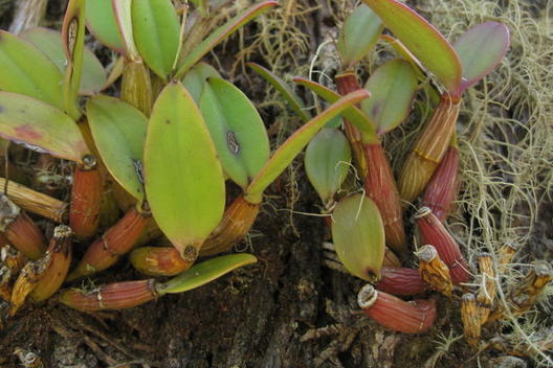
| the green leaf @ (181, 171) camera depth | 11.2 inches |
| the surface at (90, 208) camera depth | 12.2 inches |
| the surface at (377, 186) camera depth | 12.5 inches |
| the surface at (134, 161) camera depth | 11.8 inches |
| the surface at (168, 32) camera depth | 12.5 inches |
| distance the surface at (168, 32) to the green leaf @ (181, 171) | 2.1 inches |
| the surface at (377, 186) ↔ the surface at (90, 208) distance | 3.6 inches |
